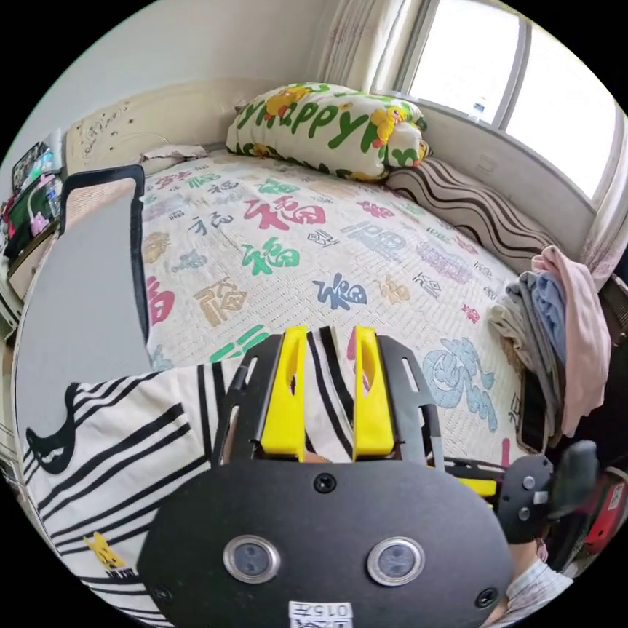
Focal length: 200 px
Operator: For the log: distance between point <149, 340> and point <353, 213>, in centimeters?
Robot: around 58.3cm
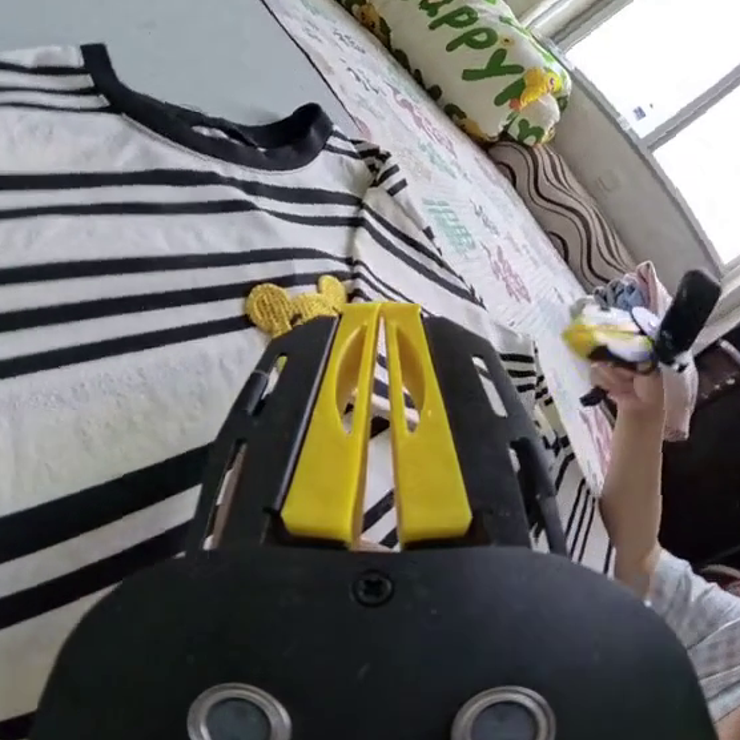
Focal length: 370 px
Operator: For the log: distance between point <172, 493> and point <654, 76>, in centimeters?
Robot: around 229.0cm
